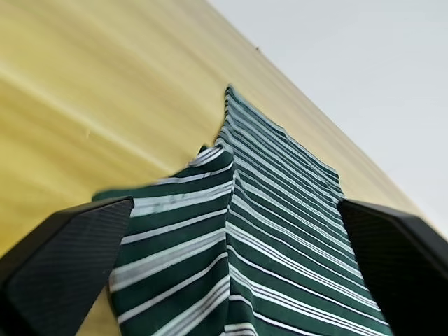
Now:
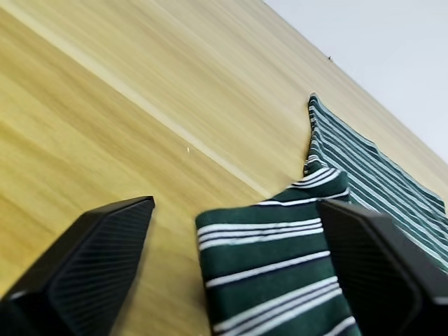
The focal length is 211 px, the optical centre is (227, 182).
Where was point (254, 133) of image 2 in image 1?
[163, 119]
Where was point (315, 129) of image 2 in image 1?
[227, 117]
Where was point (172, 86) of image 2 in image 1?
[74, 73]
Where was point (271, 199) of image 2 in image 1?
[172, 176]
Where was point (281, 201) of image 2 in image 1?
[178, 177]
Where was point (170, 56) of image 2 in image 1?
[74, 43]
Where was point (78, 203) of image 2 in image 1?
out of view
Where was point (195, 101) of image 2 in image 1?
[100, 87]
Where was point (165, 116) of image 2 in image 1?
[64, 102]
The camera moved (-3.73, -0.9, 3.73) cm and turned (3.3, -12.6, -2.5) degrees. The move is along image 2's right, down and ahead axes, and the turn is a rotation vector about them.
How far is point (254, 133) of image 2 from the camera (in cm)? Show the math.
Same point in image 1: (163, 119)
Lens distortion: small
Without the rotation = (163, 119) rotated by (-3.3, 12.6, 2.5) degrees = (214, 133)
Shift in x = 214 - 254 = -40 px
Pixels from centre = 214 - 227 = -13 px
Depth = (focal length * move right - pixels from centre * move ahead) / shift = (211 * (-3.73) - (-13) * 3.73) / (-40) = (-787.03 - (-48.49)) / (-40) = -738.54 / (-40) = 18.5 cm
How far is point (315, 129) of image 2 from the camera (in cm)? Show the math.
Same point in image 1: (227, 117)
Lens distortion: small
Without the rotation = (227, 117) rotated by (-3.3, 12.6, 2.5) degrees = (276, 130)
Shift in x = 276 - 315 = -39 px
Pixels from centre = 276 - 227 = 49 px
Depth = (focal length * move right - pixels from centre * move ahead) / shift = (211 * (-3.73) - 49 * 3.73) / (-39) = (-787.03 - 182.77) / (-39) = -969.8 / (-39) = 24.9 cm
